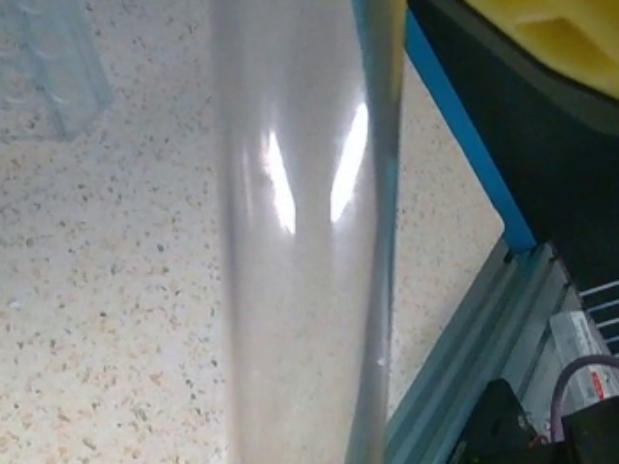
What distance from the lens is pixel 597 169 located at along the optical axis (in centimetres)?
60.6

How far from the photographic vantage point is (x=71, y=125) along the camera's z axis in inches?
11.73

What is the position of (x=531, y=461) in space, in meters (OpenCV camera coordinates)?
(0.121, 0.124, 0.364)

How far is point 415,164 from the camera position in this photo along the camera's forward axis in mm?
517

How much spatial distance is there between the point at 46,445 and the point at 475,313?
34.3cm

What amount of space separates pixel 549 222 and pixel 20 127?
501 mm

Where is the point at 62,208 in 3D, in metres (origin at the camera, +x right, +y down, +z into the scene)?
(-0.101, -0.010, 0.279)

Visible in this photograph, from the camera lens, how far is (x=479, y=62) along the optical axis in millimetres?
621

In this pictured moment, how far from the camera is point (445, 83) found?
2.096ft

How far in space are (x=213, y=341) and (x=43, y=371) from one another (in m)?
0.084

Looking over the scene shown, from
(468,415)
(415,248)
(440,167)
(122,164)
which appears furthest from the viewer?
(440,167)

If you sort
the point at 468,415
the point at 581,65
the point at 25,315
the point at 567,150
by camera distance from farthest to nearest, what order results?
the point at 567,150, the point at 468,415, the point at 25,315, the point at 581,65

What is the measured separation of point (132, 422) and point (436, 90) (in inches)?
17.93

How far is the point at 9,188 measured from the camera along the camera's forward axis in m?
0.265

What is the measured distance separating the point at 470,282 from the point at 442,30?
243 mm

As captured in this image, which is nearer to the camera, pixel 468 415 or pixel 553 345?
pixel 468 415

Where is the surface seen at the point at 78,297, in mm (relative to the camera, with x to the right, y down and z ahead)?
(-92, 26, 268)

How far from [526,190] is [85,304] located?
0.478 meters

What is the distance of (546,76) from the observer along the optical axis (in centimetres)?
8.1

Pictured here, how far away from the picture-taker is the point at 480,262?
540 mm

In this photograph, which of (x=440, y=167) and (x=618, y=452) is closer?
(x=618, y=452)

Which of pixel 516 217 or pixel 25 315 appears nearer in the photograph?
pixel 25 315

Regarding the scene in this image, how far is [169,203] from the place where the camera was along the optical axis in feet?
1.062
